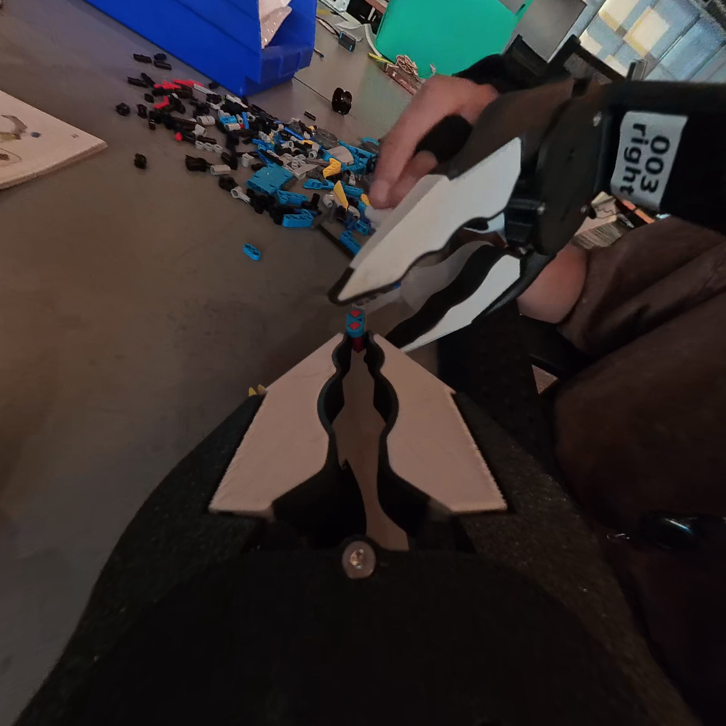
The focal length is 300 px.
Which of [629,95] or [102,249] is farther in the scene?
[102,249]

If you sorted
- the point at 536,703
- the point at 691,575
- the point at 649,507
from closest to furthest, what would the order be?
1. the point at 536,703
2. the point at 691,575
3. the point at 649,507

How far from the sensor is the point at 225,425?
0.08 meters

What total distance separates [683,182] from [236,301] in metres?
0.24

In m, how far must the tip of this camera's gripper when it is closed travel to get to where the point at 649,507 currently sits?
0.28

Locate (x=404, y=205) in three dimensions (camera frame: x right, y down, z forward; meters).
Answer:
(0.017, -0.064, 0.124)

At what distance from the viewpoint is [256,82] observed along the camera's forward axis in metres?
0.36

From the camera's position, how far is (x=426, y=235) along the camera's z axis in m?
0.12

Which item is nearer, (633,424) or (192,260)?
(192,260)

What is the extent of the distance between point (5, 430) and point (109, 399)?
0.03 meters

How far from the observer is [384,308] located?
0.894 feet

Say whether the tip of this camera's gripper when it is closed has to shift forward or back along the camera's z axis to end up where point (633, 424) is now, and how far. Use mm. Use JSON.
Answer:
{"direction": "forward", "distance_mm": 132}

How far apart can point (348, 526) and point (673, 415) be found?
0.973ft

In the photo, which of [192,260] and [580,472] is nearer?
[192,260]

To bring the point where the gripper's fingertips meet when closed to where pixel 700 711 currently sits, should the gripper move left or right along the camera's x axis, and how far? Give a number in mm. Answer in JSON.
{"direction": "right", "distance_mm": 212}

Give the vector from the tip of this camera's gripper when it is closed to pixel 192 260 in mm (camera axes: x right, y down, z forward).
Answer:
(-117, -56, 56)

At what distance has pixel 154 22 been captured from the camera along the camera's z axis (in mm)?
338

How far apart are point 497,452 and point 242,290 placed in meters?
0.20

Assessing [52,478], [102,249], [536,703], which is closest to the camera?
[536,703]

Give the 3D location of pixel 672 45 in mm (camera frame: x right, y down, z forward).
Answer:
(4350, -4461, 4281)

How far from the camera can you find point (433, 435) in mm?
80

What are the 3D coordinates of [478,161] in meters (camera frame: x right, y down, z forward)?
(0.046, -0.080, 0.121)

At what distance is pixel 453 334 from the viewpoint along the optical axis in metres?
0.27

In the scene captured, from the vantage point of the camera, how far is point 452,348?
26.2 centimetres

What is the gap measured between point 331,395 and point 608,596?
75 millimetres

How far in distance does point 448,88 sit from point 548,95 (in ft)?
0.17

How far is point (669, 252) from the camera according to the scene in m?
0.31
